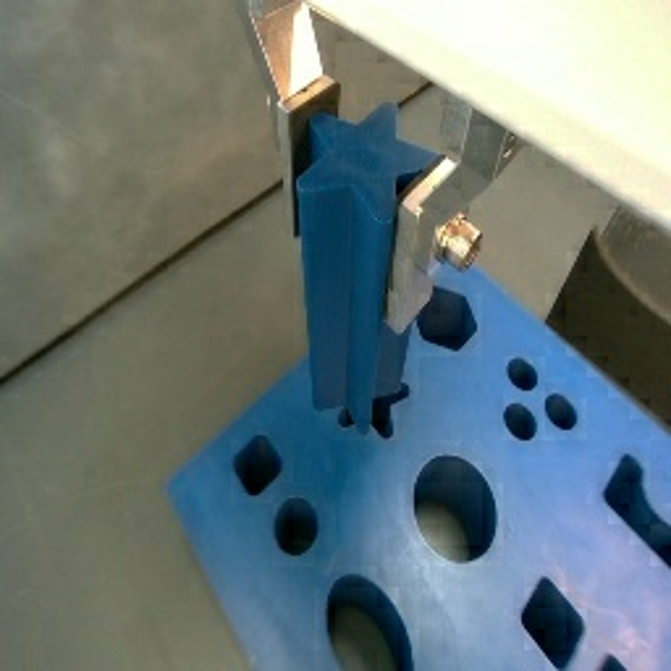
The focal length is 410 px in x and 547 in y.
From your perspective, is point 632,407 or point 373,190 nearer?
point 373,190

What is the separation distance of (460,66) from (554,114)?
0.02 metres

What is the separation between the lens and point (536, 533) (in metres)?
0.21

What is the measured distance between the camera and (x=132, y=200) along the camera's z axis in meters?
0.34

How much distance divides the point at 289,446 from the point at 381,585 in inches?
2.84

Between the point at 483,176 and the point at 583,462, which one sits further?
the point at 583,462

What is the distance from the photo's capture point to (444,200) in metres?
0.11

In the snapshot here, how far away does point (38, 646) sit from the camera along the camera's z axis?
0.736ft

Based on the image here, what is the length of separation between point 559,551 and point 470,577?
0.05 meters

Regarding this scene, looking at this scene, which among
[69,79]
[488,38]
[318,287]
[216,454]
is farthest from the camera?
[69,79]

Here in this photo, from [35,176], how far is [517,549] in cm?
37.2

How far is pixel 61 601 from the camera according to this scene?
0.23 meters

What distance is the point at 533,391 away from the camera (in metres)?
0.25

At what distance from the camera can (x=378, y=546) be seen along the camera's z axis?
0.20 m

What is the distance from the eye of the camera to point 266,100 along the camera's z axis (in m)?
0.40

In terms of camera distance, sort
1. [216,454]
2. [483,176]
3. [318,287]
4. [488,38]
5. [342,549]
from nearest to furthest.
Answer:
[488,38], [483,176], [318,287], [342,549], [216,454]

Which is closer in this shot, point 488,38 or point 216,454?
point 488,38

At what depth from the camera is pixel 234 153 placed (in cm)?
38.6

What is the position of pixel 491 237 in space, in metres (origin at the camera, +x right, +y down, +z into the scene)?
(0.156, -0.072, 0.389)

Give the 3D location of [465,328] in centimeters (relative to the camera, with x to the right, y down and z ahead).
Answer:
(9.7, -0.5, 29.0)

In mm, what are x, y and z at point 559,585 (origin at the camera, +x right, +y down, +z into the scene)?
(112, 90, 196)

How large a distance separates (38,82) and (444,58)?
34.6 cm

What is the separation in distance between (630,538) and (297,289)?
0.26m
